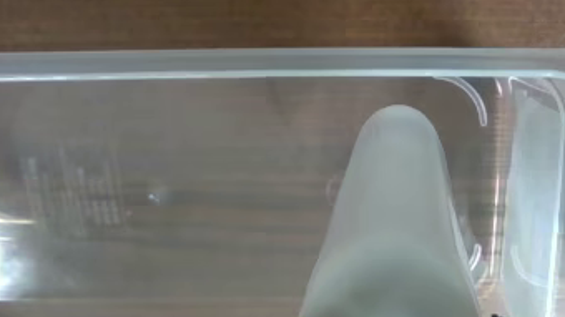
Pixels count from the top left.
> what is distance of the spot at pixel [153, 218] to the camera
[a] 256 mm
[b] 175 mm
[a]
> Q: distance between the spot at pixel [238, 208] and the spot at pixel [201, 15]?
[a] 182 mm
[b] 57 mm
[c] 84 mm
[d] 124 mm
[c]
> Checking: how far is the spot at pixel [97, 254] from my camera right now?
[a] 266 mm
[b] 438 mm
[a]
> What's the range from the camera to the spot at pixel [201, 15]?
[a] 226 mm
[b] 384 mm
[a]
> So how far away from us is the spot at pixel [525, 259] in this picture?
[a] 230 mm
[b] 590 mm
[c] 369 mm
[a]
